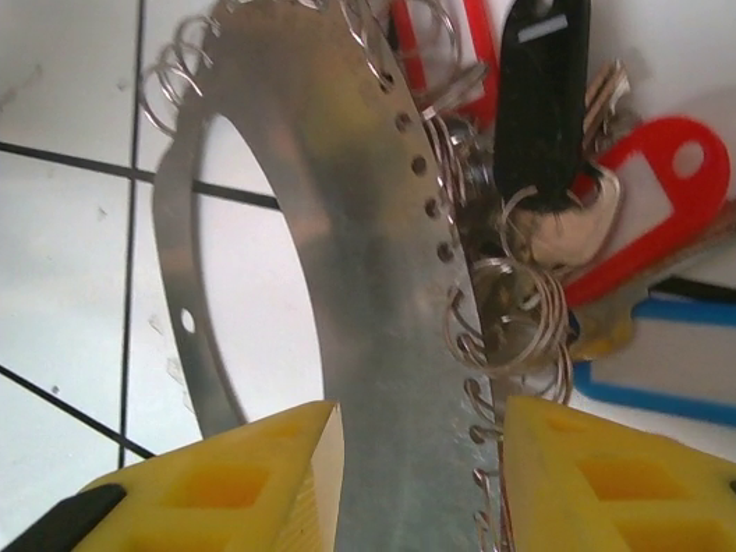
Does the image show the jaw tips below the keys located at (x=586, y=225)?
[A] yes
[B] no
[A]
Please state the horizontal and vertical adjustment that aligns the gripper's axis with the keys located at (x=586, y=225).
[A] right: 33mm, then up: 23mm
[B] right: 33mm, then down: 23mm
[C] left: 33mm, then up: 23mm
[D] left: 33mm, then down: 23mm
[A]
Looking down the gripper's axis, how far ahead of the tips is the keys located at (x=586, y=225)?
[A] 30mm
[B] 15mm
[A]
